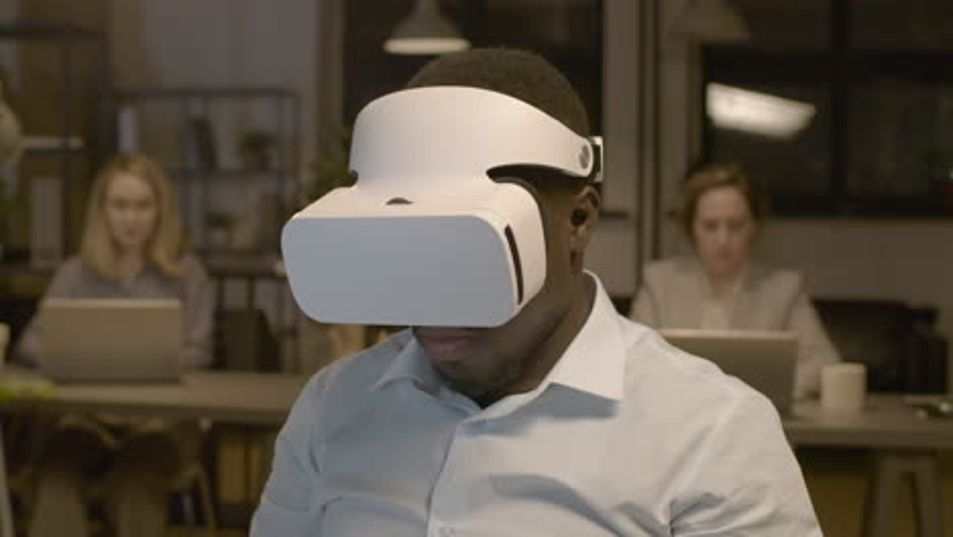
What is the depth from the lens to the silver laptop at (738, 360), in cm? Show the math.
Edge pixels: (663, 330), (790, 411)
Actual size across the view ≈ 31.9 cm
Size in the image = √((790 − 663)² + (411 − 330)²) = 151 px
Focal length ≈ 1490 px
Depth = focal length × actual size / size in the image = 1490 × 31.9 / 151 = 314.8 cm
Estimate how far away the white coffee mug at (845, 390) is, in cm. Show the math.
Edge pixels: (842, 362), (842, 412)
Actual size across the view ≈ 11.6 cm
Size in the image = 412 − 362 = 50 px
Depth = focal length × actual size / size in the image = 1490 × 11.6 / 50 = 345.7 cm
